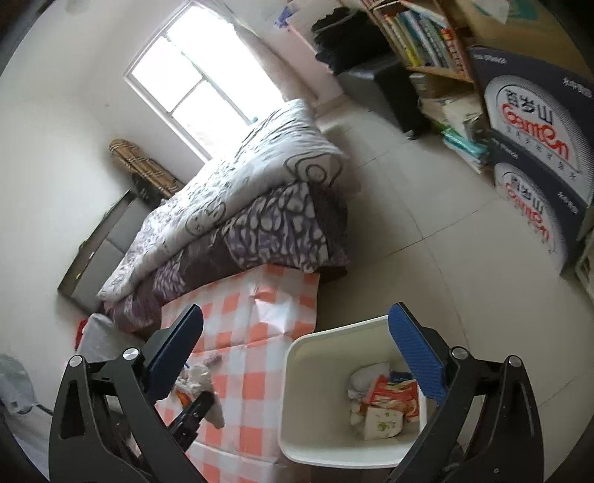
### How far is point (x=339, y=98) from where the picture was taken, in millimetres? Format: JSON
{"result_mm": 2019}

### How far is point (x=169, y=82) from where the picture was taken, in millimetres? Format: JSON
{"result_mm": 1889}

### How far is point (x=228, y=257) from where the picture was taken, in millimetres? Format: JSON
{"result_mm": 657}

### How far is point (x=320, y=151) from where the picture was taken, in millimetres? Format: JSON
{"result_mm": 609}

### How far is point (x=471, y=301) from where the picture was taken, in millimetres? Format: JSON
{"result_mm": 435}

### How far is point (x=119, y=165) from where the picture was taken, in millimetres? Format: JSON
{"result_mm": 2096}

